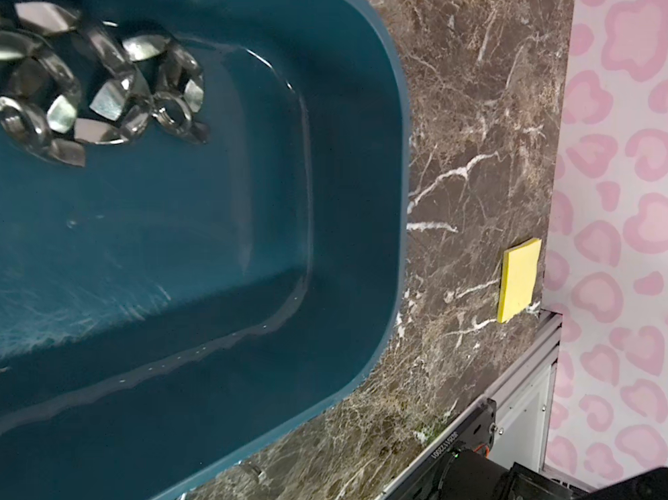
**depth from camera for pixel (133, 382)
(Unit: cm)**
Close to 21.2 centimeters.

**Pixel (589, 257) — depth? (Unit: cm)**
59.3 centimeters.

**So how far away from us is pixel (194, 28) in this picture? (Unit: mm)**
Looks like 204 millimeters.

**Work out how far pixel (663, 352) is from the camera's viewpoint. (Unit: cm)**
Roughly 54.7 centimeters from the viewpoint.

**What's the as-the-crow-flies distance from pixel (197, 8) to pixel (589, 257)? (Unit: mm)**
585 millimeters or so.

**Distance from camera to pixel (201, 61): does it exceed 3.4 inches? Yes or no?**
yes

